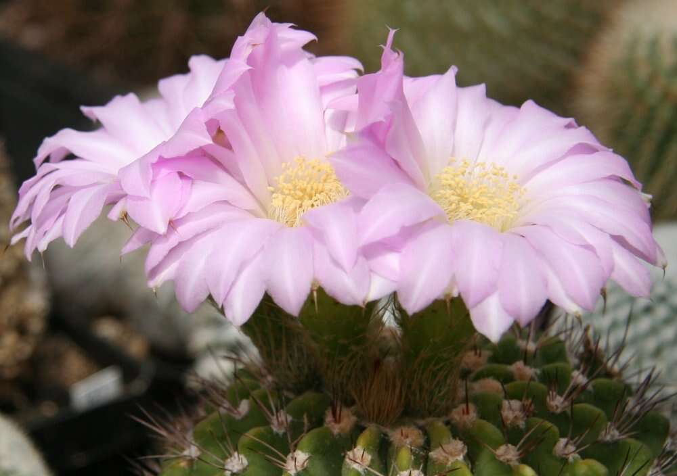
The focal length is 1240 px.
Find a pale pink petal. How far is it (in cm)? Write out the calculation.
Location: (578, 172)
Edge pixels: (524, 184), (625, 161)
Size in pixels = sqrt((625 - 524)^2 + (184 - 161)^2) = 104 px
Real size ≈ 2.2 cm
Depth = focal length * real size / size in pixels = 1240 * 2.2 / 104 = 26.2 cm
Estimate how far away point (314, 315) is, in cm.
26.4
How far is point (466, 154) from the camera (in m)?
0.280
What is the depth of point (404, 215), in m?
0.234
